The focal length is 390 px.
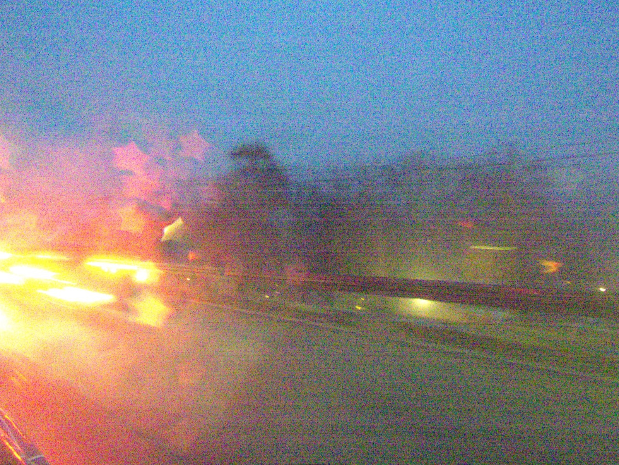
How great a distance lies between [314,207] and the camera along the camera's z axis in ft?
200

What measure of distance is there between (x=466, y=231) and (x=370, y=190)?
40.5 ft

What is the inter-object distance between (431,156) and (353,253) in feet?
57.2

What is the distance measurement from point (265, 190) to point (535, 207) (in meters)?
31.8

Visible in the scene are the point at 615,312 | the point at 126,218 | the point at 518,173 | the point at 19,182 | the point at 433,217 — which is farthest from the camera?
the point at 126,218

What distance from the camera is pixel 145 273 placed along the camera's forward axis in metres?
6.06

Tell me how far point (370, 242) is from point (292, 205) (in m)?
18.7

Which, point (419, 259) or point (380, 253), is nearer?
point (380, 253)

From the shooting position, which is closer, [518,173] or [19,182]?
[19,182]

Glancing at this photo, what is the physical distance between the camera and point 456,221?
155 ft

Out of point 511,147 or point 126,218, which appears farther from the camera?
point 126,218

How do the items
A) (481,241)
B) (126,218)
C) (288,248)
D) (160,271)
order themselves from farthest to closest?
1. (126,218)
2. (481,241)
3. (288,248)
4. (160,271)

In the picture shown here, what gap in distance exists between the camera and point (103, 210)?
2377cm

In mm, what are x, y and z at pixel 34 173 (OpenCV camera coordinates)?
(-2473, -516, 3479)

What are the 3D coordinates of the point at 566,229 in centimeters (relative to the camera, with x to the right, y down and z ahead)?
(2942, -27, 4414)

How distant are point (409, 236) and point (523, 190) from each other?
1682 cm

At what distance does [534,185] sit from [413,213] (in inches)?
604

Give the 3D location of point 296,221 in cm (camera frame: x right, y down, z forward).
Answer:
(-120, -103, 3658)

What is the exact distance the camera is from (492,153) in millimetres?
45512

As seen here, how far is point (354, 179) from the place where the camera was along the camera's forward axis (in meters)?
59.6

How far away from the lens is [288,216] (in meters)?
33.9

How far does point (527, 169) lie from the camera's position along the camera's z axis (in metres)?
47.7

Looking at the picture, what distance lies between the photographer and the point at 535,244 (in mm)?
48765
